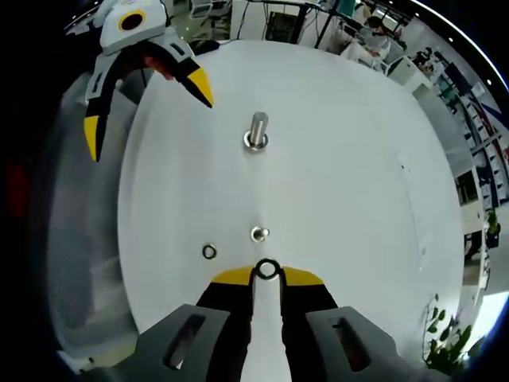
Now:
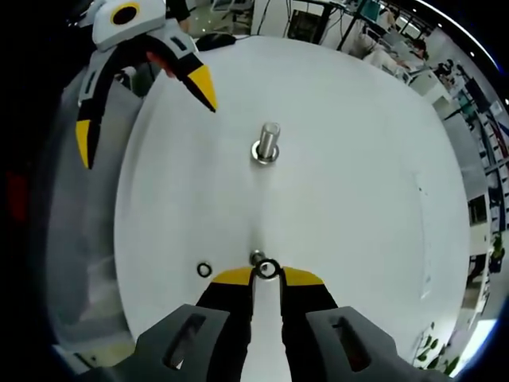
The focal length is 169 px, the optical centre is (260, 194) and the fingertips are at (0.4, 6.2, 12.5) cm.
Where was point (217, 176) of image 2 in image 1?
[215, 164]
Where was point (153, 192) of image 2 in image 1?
[154, 186]
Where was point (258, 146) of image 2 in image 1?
[250, 135]
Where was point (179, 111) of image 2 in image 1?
[175, 110]
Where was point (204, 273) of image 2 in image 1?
[209, 255]
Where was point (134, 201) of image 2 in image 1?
[136, 197]
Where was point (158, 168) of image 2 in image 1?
[159, 162]
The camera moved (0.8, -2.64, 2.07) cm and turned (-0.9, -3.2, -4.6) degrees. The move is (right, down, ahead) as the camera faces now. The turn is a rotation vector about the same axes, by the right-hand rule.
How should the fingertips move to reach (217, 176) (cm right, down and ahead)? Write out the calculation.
Match in image 1: (215, 164)
Lens distortion: too large to triangulate
Estimated depth ≈ 21.4 cm
Right of the camera ≈ -5.6 cm
Down from the camera ≈ -2.4 cm
From the fingertips = (right, down, depth) - fingertips = (-5.6, -2.4, 21.4) - (0.4, 6.2, 12.5) = (-6.0, -8.6, 8.9) cm
Between the fingers? no
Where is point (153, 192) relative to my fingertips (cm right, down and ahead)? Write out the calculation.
Match in image 1: (154, 186)
Lens distortion: too large to triangulate
Estimated depth ≈ 19.9 cm
Right of the camera ≈ -14.8 cm
Down from the camera ≈ -0.3 cm
From the fingertips = (right, down, depth) - fingertips = (-14.8, -0.3, 19.9) - (0.4, 6.2, 12.5) = (-15.2, -6.5, 7.4) cm
Between the fingers? no
